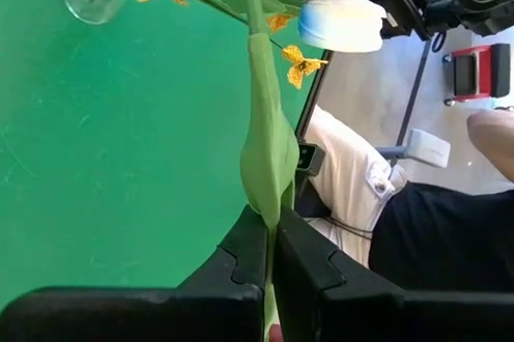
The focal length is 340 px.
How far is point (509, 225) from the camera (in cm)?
73.3
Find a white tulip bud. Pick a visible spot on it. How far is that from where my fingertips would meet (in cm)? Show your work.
Where the fingertips would meet: at (258, 217), depth ≈ 11.0 cm
White tulip bud: at (339, 23), depth ≈ 17.2 cm
Forward = object depth − fingertip depth = 17.2 − 11.0 = 6.2 cm
Right of the fingertips ≈ 4.8 cm
Down from the fingertips ≈ -8.9 cm
Distance = √(forward² + right² + down²) = √(6.2² + 4.8² + (-8.9)²) = 11.9 cm
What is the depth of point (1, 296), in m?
0.341
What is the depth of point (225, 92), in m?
0.486
